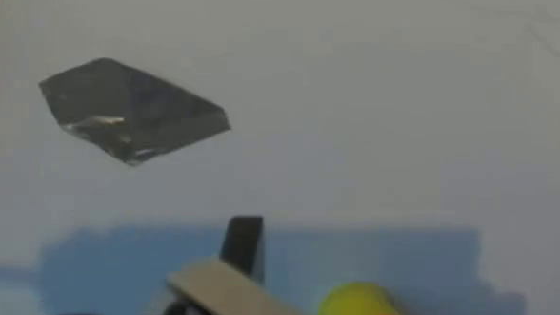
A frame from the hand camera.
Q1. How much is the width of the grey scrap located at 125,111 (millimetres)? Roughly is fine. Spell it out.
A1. Thirty-eight millimetres

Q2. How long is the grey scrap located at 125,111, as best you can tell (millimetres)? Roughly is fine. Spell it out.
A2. Sixty-two millimetres

